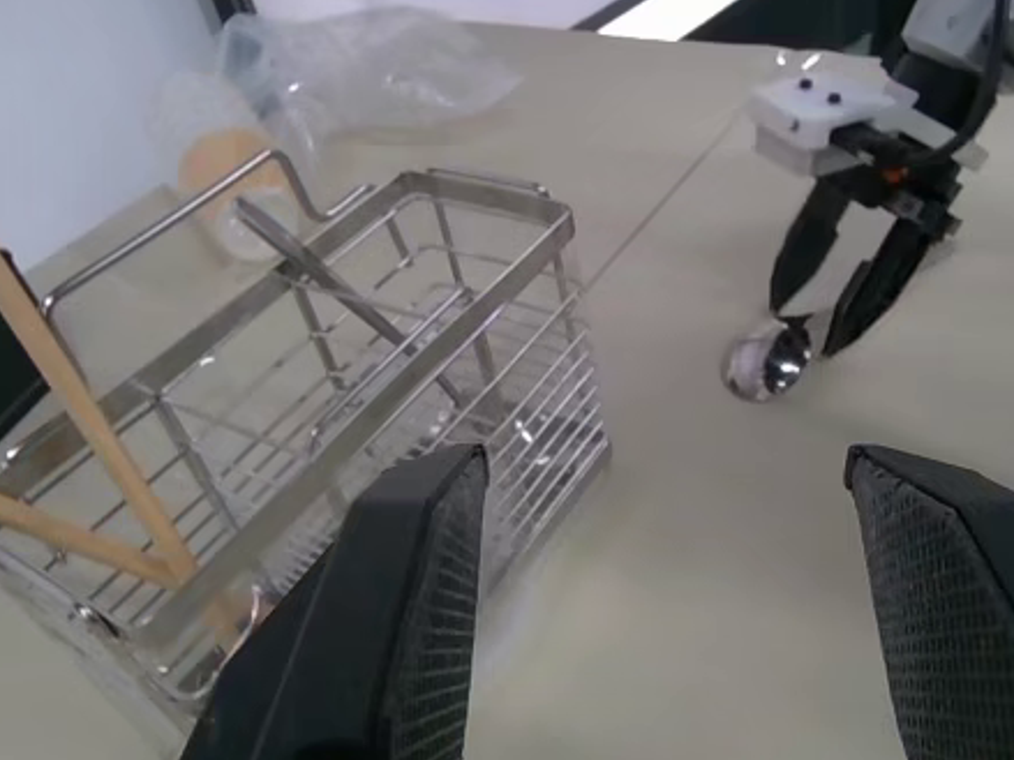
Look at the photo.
the small shiny metal spoon distance to camera: 16.6 in
the small shiny metal spoon aperture needed: 1.6 in
